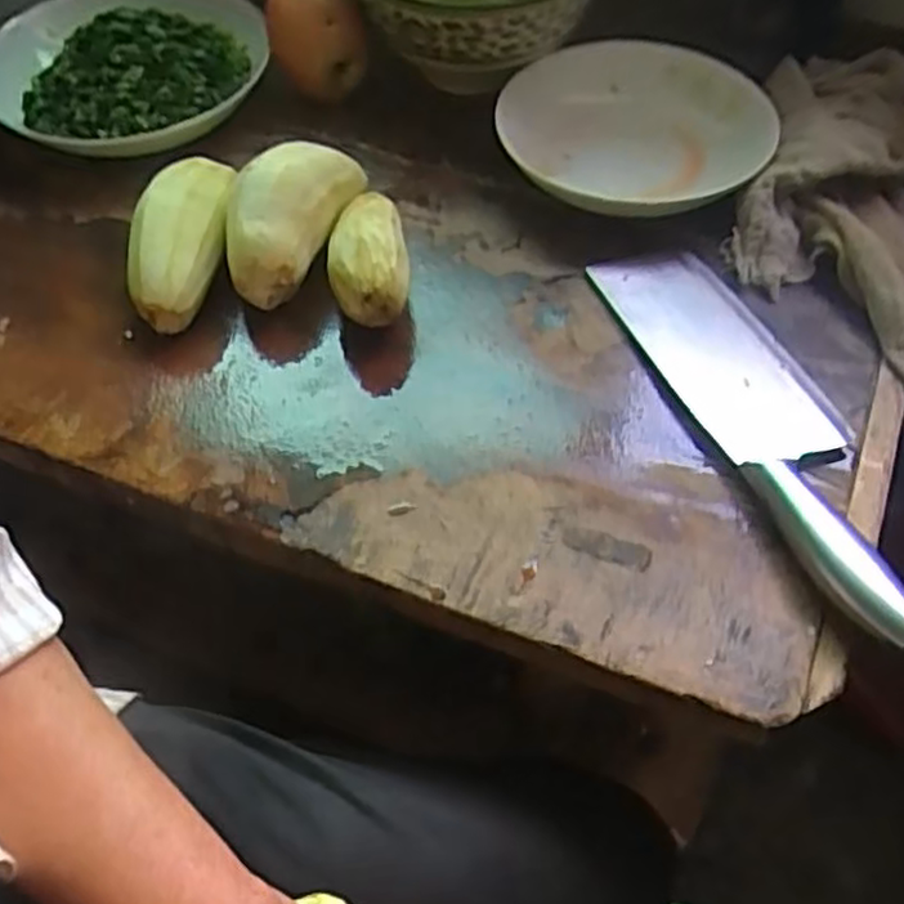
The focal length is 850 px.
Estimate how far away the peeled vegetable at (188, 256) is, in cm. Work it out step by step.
Edges: (190, 157), (160, 335)
Physical size ≈ 10.9 cm
Apparent size = √((190 − 160)² + (335 − 157)²) = 181 px
Distance from the camera = focal length × physical size / apparent size = 850 × 10.9 / 181 = 51.2 cm
